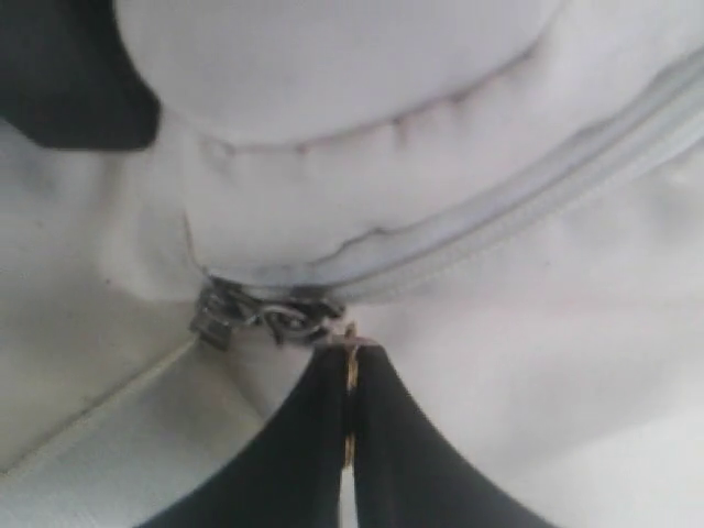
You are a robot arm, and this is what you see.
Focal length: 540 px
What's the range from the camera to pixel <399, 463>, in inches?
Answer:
That's 2.9 in.
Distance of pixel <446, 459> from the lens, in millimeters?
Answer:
It's 76 mm away.
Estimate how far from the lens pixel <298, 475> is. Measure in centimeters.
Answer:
Roughly 6.9 cm.
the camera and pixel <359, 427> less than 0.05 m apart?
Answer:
No.
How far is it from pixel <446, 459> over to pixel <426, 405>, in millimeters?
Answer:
roughly 75 mm
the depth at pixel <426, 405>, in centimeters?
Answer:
The depth is 14.8 cm.
